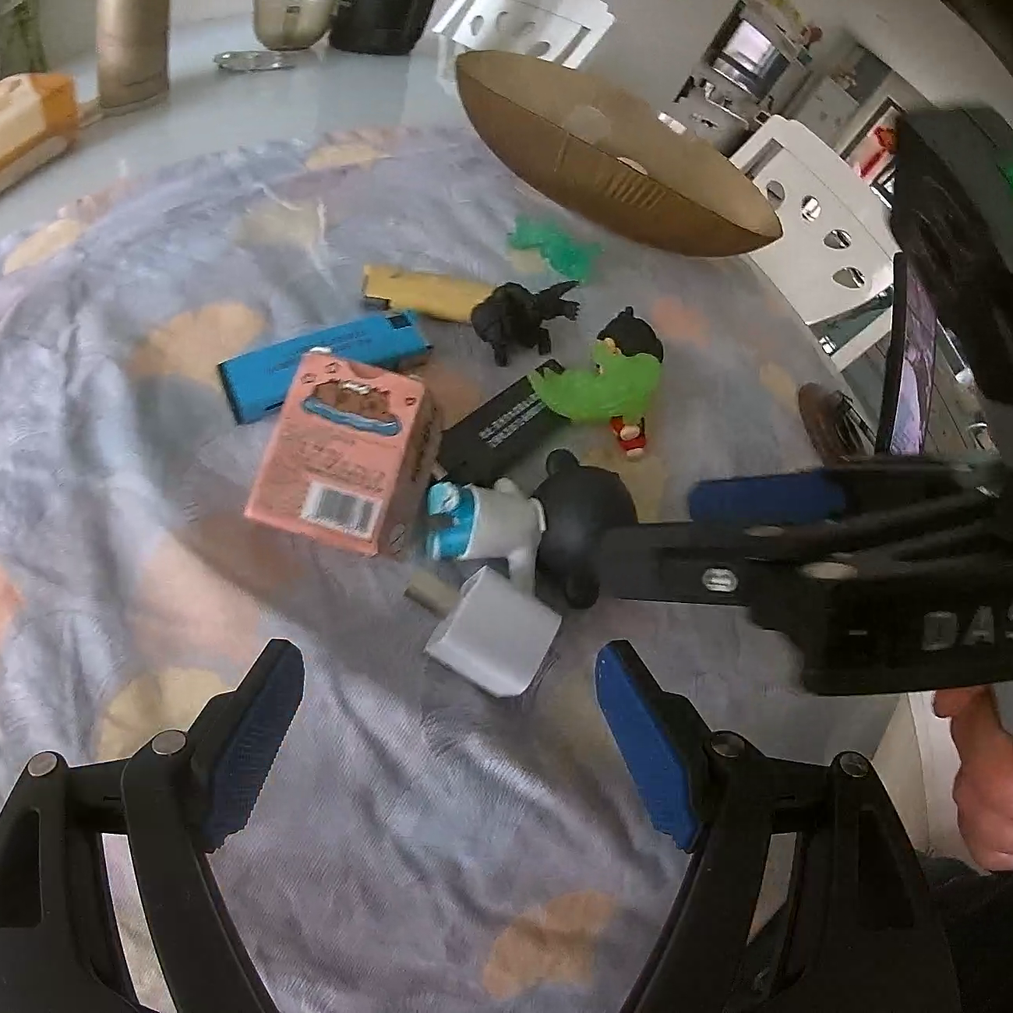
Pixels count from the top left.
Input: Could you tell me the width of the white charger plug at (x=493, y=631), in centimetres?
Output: 3.0 centimetres
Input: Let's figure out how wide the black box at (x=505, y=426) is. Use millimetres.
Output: 24 millimetres
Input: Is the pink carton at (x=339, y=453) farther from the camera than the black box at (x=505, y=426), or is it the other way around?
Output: The black box
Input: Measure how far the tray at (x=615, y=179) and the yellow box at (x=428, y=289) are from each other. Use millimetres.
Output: 122 millimetres
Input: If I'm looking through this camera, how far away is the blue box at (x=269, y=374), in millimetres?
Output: 153 millimetres
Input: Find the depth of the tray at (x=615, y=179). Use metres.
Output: 0.190 metres
